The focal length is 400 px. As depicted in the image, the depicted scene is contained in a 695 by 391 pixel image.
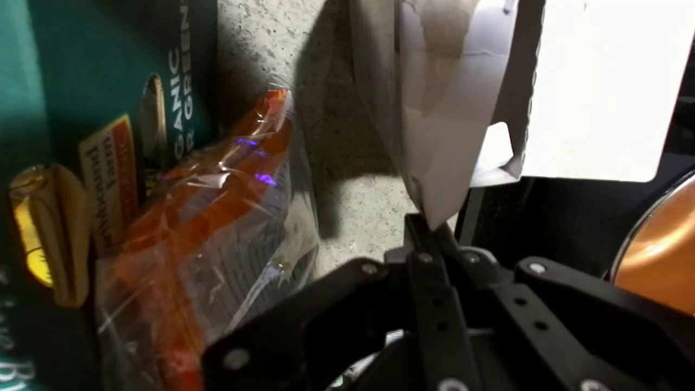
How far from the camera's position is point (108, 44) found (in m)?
0.185

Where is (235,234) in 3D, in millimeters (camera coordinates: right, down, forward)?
(-68, 23, 237)

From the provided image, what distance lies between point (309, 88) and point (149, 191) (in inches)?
9.22

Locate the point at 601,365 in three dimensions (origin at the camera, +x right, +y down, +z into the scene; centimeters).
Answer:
(4.7, 3.2, 7.5)

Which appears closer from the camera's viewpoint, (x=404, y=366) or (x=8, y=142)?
(x=404, y=366)

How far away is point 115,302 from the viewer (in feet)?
0.563

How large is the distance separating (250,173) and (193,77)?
0.107 m

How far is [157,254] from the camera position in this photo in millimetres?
185

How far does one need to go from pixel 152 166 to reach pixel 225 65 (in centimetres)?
20.5

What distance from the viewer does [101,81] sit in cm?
18.1

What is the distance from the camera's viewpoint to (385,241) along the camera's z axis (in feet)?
1.810

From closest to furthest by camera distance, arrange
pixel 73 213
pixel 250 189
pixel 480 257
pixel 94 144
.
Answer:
pixel 480 257
pixel 73 213
pixel 94 144
pixel 250 189

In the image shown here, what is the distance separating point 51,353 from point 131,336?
0.040 m

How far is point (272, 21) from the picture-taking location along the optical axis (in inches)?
16.03

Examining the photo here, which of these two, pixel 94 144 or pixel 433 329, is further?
pixel 94 144

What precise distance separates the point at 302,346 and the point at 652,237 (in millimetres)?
535

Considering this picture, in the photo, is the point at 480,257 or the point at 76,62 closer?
the point at 480,257

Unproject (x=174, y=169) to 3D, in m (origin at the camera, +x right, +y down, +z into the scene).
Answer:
(-0.122, -0.019, 0.275)

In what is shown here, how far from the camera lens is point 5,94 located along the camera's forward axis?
137 millimetres

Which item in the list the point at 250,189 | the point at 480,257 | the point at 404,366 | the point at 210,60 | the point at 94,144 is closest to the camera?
the point at 404,366

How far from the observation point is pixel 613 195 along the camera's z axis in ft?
1.166

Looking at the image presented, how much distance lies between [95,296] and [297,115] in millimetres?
290

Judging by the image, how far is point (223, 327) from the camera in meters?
0.231
